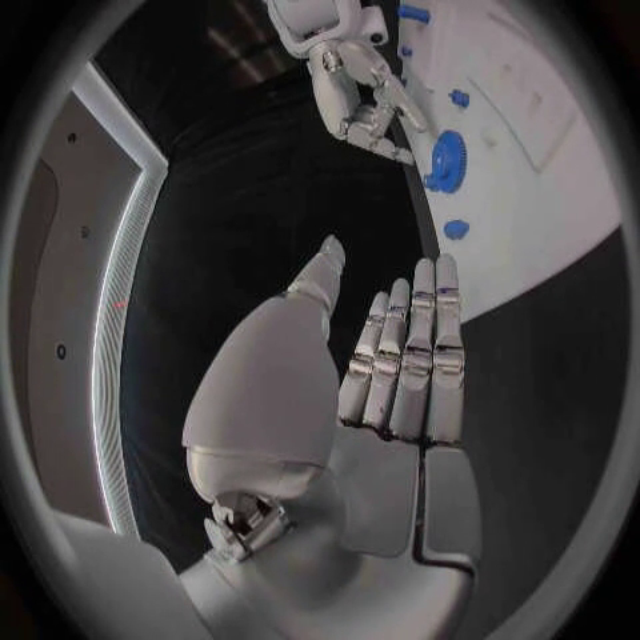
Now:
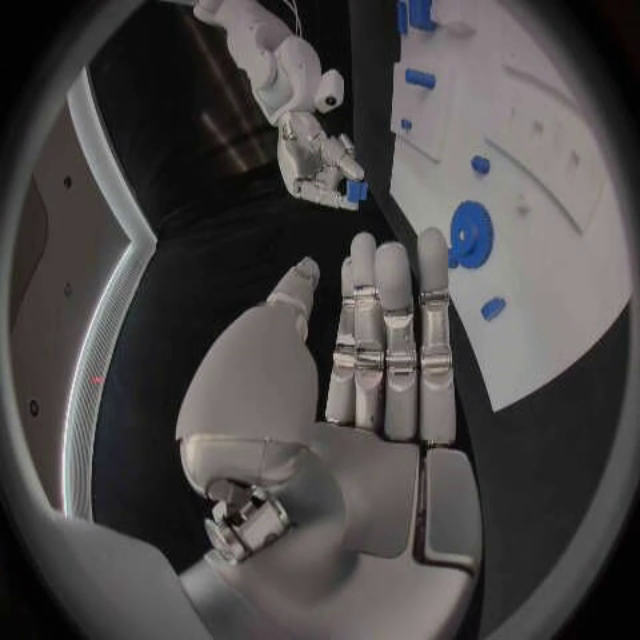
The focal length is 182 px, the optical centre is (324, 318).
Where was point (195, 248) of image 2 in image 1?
[209, 164]
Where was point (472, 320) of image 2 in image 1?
[441, 239]
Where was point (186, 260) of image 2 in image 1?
[200, 177]
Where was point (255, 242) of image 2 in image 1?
[269, 153]
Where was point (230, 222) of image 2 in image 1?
[243, 134]
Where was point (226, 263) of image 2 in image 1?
[240, 175]
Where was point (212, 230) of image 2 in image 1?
[226, 144]
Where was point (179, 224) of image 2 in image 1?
[191, 143]
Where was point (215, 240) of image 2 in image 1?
[229, 154]
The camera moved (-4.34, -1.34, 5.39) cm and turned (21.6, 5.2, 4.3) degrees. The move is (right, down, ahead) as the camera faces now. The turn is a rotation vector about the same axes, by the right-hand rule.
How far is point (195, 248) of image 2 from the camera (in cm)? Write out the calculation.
Same point in image 1: (209, 164)
Lens distortion: too large to triangulate
Depth by eye ≈ 112.9 cm
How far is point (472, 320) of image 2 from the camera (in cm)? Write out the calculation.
Same point in image 1: (441, 239)
Lens distortion: too large to triangulate
Depth by eye ≈ 17.6 cm
